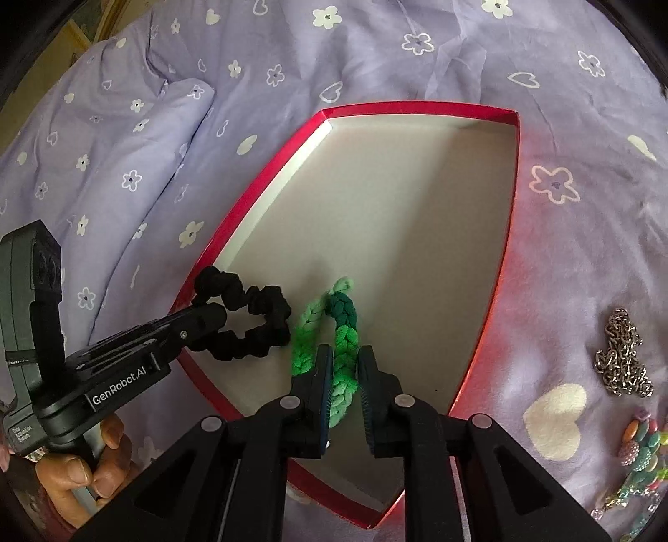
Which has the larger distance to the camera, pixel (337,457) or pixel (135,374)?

Pixel (337,457) is the farther one.

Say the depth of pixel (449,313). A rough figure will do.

Its depth is about 5 in.

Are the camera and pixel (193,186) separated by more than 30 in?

no

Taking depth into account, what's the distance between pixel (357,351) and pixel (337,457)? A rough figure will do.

Around 2 in.

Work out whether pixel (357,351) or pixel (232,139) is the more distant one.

Pixel (232,139) sits farther back.

